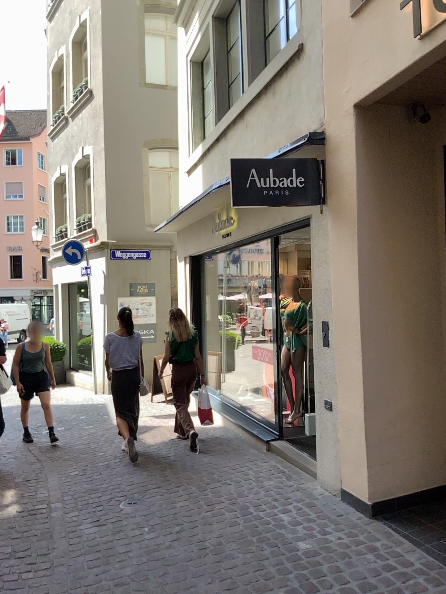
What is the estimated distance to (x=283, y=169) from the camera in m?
3.86

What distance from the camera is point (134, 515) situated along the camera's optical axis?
12.2 ft

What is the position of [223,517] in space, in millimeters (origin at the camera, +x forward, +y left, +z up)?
(3562, 7, -1604)

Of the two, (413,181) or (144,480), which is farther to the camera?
(144,480)

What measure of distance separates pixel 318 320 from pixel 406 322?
0.69 meters

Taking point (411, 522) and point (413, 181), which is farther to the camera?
point (413, 181)

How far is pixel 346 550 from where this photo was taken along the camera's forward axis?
294 cm

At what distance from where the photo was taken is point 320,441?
4.05 m

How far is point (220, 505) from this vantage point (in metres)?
3.79

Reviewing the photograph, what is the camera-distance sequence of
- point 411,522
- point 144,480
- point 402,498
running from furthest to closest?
point 144,480
point 402,498
point 411,522

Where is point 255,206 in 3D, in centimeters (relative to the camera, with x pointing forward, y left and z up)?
(391, -25, 70)

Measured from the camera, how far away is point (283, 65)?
4203 mm

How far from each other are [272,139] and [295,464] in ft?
9.73

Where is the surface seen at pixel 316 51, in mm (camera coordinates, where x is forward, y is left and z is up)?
(4008, -747, 1984)

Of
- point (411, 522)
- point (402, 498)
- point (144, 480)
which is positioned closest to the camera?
point (411, 522)

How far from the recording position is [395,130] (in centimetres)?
357

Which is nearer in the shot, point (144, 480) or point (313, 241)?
point (313, 241)

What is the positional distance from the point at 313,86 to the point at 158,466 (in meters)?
3.77

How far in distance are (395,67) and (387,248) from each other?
1196 millimetres

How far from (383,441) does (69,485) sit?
277cm

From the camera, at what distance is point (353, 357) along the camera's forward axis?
364 cm

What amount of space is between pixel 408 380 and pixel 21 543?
2.92 m

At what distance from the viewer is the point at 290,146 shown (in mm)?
3898
